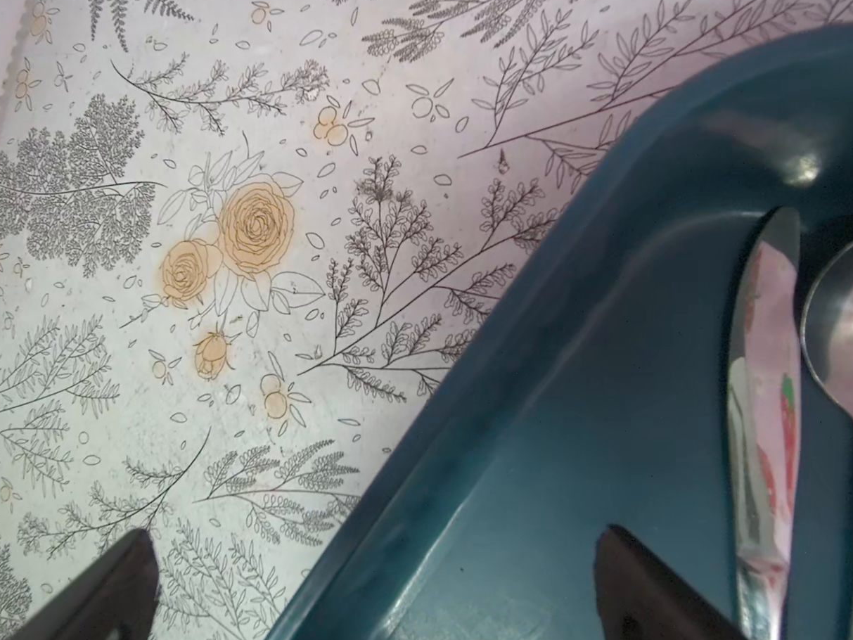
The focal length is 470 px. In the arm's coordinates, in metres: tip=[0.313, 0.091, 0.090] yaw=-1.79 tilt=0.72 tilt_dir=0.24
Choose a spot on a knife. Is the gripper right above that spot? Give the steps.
Knife: pixel (765, 347)
Spot straight below the gripper: (445, 485)
Gap right in the image ≈ 0.091 m
Gap up in the image ≈ 0.041 m
Image right, in the arm's axes = (cos(yaw), sin(yaw)) = (cos(-1.79), sin(-1.79)) = (-0.217, -0.976)
Image up, in the arm's axes = (-sin(yaw), cos(yaw)) = (0.976, -0.217)
Move = gap right × image right + gap up × image up = 0.091 × (-0.217, -0.976) + 0.041 × (0.976, -0.217) = (0.020, -0.098) m
Goal = tip + move = (0.313, 0.091) + (0.020, -0.098) = (0.333, -0.007) m
Length of the move = √(0.020² + (-0.098)²) = 0.100 m
Lined up (within 0.02 m)? 0.100 ≥ 0.02, so no
